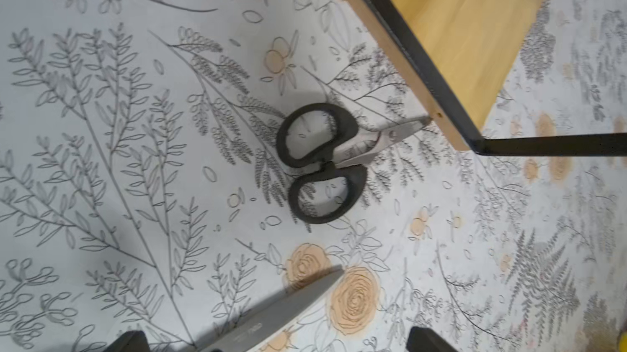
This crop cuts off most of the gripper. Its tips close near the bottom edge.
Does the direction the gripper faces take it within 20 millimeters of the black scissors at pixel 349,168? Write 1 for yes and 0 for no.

0

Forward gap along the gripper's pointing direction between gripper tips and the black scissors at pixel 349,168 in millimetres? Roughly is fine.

81 millimeters

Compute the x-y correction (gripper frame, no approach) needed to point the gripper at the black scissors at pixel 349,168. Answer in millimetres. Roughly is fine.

right 43 millimeters and up 23 millimeters

